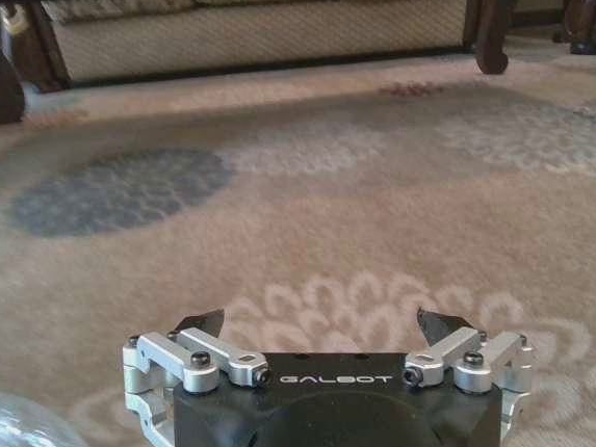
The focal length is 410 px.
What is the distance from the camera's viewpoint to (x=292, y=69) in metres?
1.769

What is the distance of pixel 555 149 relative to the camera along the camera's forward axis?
0.714 meters

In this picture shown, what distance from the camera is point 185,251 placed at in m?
0.509

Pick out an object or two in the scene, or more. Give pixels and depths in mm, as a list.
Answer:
- bottle (16, 429): 239 mm

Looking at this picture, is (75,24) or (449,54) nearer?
(75,24)

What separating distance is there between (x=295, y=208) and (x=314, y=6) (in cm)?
135.6

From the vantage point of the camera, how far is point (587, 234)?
1.541 feet

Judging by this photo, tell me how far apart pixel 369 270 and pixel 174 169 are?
1.558ft

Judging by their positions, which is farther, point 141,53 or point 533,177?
point 141,53

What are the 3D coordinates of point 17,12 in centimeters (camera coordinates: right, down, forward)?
(-102.5, -77.0, 148.1)

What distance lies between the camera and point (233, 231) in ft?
1.791

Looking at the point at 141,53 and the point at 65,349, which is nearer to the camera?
the point at 65,349

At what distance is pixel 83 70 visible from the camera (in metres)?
1.627

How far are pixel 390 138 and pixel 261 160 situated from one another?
0.271 metres

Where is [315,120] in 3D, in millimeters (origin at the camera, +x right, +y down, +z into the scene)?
(44, -255, 1002)

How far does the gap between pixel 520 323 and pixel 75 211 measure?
2.042 feet

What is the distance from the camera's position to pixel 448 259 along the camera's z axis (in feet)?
1.481

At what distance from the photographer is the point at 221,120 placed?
1071 millimetres
